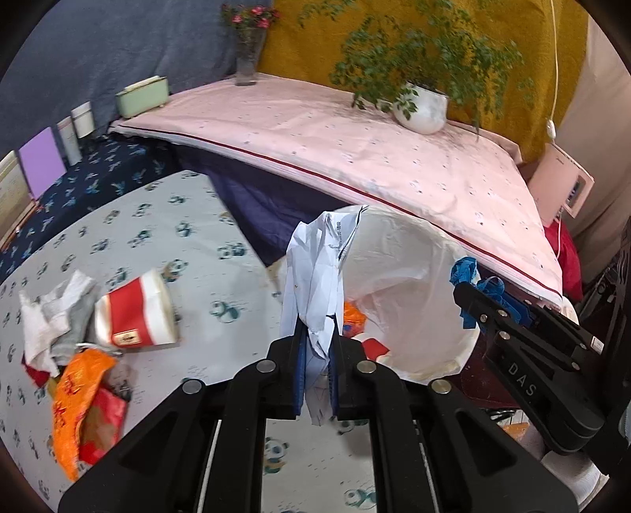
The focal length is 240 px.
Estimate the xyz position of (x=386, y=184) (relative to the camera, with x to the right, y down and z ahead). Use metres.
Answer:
(0.109, -0.111, 0.355)

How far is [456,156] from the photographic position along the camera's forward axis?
520 mm

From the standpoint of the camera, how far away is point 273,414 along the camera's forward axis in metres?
0.064

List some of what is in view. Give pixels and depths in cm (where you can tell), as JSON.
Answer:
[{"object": "crumpled white paper", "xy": [319, 268], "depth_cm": 11.0}, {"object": "orange wrapper", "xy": [79, 398]}, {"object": "panda-print table", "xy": [177, 244], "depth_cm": 28.6}, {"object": "white-lined trash bin", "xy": [414, 276], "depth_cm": 38.5}]

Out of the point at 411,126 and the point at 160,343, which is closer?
the point at 160,343

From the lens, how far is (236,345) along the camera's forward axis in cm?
21.4

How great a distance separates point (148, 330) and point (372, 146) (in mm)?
495

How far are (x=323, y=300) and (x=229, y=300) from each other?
171mm

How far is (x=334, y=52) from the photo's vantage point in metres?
0.726

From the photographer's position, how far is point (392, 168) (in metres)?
0.403

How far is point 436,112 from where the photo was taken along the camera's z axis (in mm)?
522

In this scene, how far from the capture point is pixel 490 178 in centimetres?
47.7

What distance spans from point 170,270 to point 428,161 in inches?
20.34

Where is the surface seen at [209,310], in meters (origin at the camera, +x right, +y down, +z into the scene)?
(-0.112, 0.057, 0.233)

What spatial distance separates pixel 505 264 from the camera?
0.295 m

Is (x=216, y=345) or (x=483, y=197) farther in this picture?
(x=483, y=197)

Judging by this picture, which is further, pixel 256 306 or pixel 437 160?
pixel 437 160

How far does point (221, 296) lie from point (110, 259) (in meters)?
0.195
